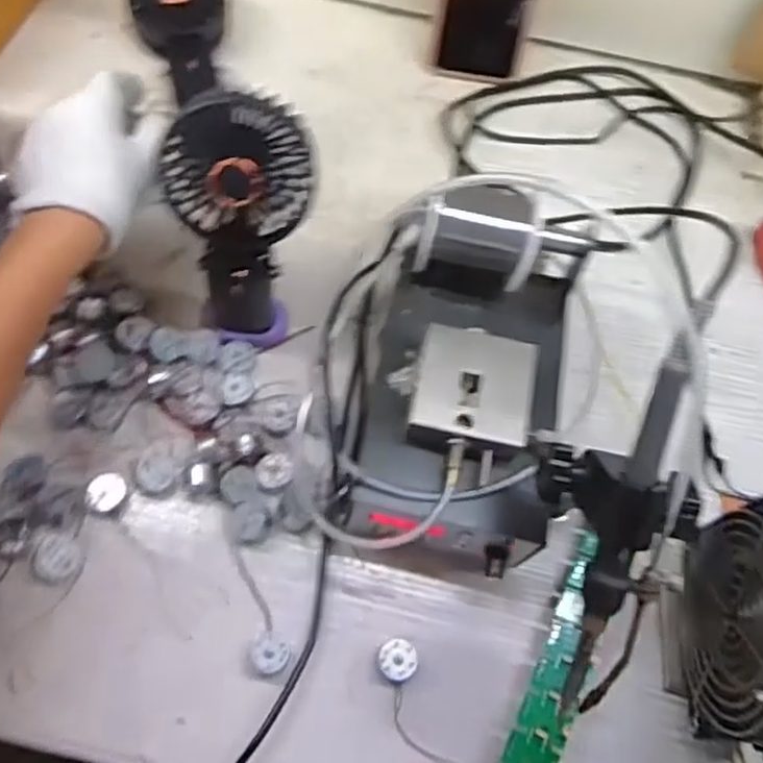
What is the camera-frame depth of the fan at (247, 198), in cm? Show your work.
Edge pixels: (258, 92), (208, 326)
Physical size across the line of sight ≈ 14.8 cm
Size in the image = sqrt((258 - 208)^2 + (326 - 92)^2) = 239 px
Focal length ≈ 740 px
Distance from the camera = focal length * physical size / size in the image = 740 * 14.8 / 239 = 45.8 cm
